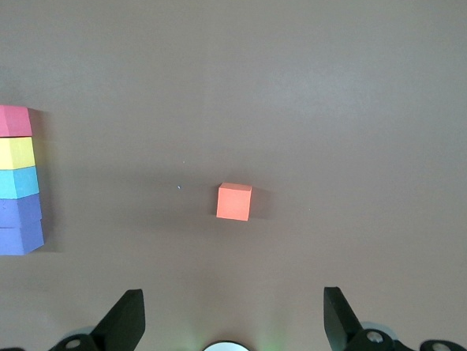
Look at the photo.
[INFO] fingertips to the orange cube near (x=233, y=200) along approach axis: 17 in.
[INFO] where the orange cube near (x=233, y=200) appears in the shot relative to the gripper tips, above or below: Above.
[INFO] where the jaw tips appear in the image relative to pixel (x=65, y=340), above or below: Above.
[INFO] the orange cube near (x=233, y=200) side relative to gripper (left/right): Left.
